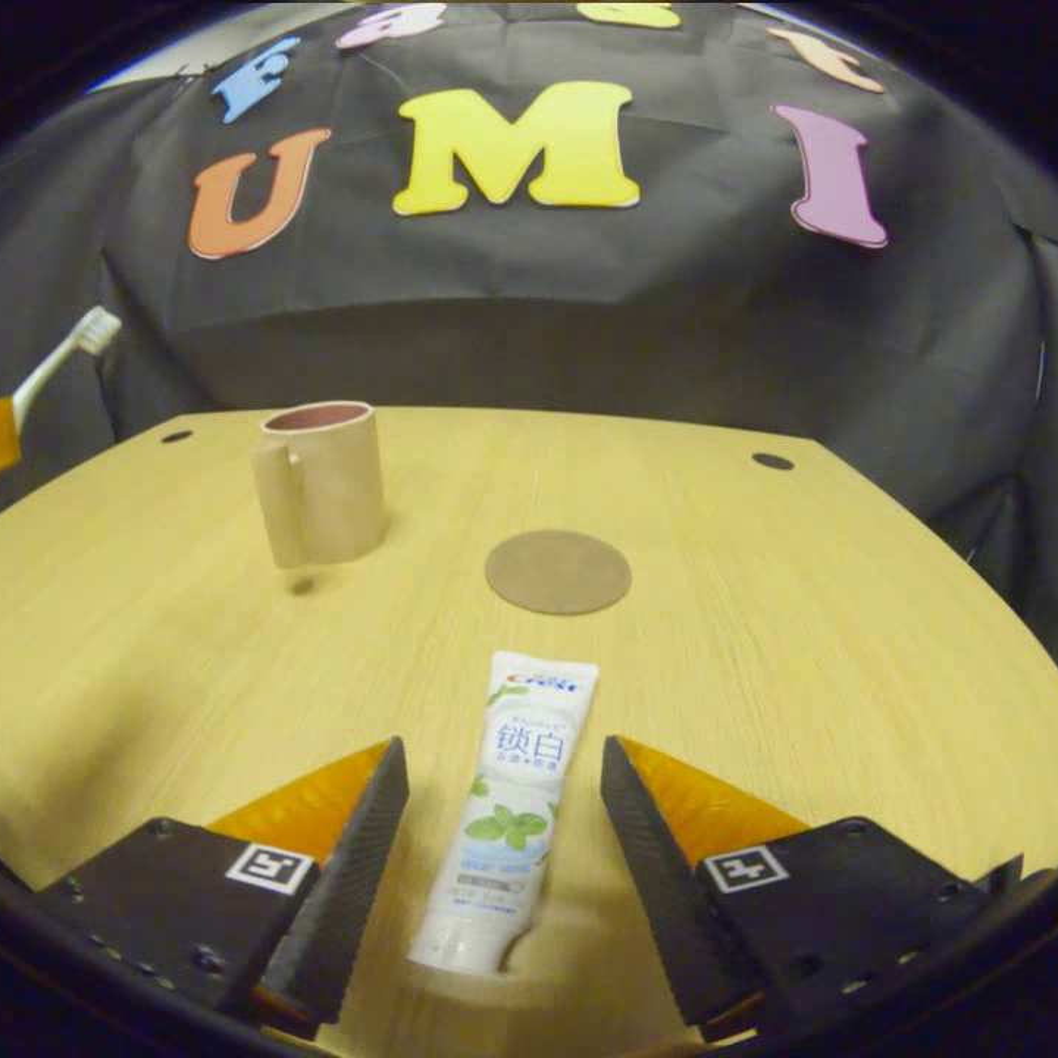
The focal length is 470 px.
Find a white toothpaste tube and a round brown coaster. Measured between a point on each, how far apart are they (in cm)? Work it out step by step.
White toothpaste tube: at (513, 788), depth: about 14.8 cm
Round brown coaster: at (557, 573), depth: about 30.3 cm
Offset in the image plane: about 8.2 cm
Depth offset = 30.3 - 14.8 = 15.5 cm
Distance = sqrt(offset in the image plane^2 + depth offset^2) = sqrt(8.2^2 + 15.5^2) = 17.5 cm
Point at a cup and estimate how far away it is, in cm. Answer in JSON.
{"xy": [319, 481], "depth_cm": 27.2}
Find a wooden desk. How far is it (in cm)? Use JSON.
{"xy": [817, 661], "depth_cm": 22.3}
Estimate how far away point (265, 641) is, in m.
0.234
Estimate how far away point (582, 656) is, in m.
0.237
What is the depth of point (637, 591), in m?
0.287
